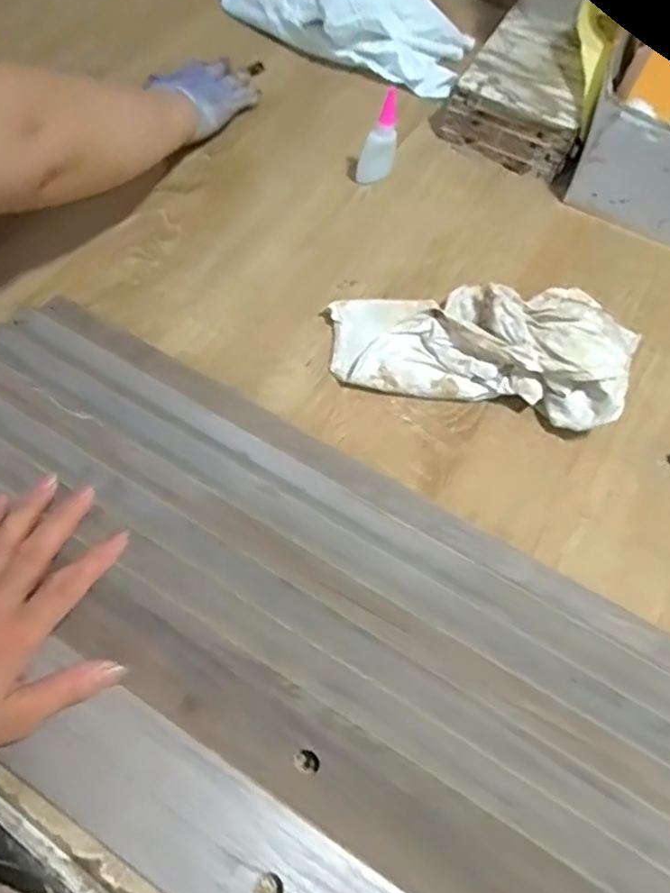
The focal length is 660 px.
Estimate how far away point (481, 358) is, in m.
0.511
